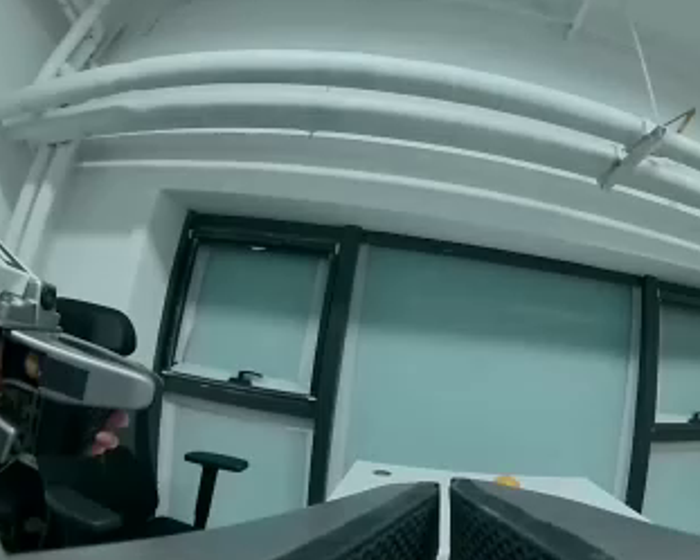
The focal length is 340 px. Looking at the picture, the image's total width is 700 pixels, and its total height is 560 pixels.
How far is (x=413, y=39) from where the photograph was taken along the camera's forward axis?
1.651 meters

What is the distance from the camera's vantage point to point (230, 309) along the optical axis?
6.124 ft

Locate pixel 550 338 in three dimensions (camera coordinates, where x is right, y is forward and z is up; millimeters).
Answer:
(1046, 1564, -304)

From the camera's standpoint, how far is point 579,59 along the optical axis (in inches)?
59.50

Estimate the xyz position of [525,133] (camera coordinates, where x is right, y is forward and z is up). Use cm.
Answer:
(62.3, 111.4, 56.8)

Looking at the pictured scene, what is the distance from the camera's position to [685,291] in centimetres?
139.8

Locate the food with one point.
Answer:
[509, 480]

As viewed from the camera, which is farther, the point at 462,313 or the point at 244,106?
the point at 462,313

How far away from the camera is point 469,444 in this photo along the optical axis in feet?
4.956

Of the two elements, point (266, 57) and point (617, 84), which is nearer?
point (266, 57)

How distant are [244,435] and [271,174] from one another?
50.66 inches

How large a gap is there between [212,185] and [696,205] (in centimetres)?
229.2

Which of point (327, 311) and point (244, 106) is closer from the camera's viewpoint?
point (244, 106)

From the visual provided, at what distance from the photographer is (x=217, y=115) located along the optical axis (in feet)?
4.539

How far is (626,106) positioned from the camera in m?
1.399

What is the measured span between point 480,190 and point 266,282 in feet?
3.886

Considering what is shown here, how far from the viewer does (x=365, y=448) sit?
159.6cm

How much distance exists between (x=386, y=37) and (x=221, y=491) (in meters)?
2.552
